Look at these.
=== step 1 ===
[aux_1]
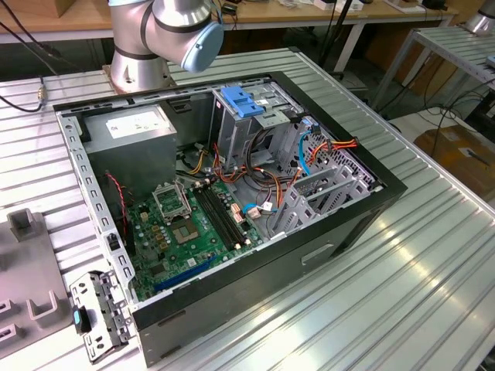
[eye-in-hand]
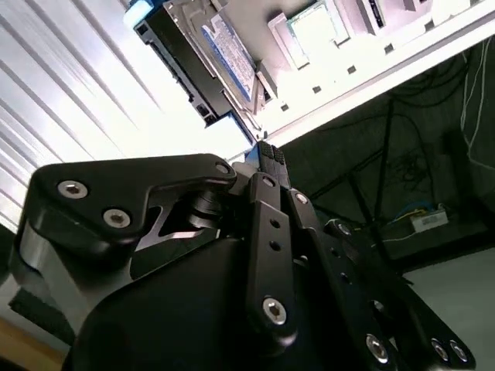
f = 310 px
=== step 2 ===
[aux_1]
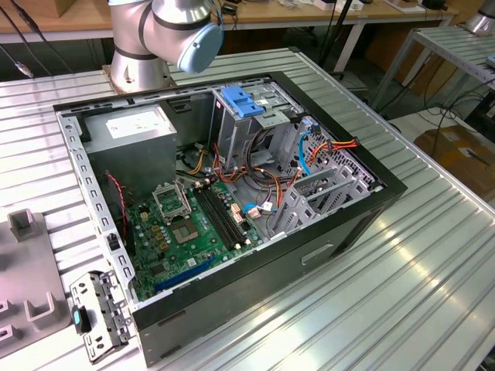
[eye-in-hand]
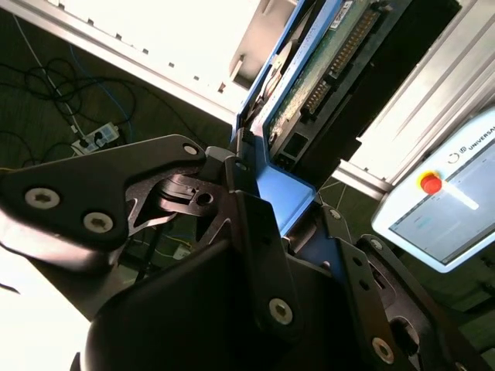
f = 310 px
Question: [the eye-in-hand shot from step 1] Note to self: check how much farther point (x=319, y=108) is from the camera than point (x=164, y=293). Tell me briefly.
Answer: It's 28.0cm deeper.

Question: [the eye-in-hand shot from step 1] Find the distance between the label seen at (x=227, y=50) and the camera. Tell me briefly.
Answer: About 22.9cm.

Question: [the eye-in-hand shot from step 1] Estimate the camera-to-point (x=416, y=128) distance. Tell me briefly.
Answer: Roughly 122.6cm.

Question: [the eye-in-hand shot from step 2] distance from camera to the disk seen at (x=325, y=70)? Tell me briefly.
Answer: Around 12.0cm.

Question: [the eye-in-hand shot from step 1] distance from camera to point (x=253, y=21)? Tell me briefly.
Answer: About 29.1cm from the camera.

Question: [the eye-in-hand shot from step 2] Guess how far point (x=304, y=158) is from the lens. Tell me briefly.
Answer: Looks like 12.7cm.

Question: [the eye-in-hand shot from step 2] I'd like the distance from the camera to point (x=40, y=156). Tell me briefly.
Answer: 143.9cm, roughly.

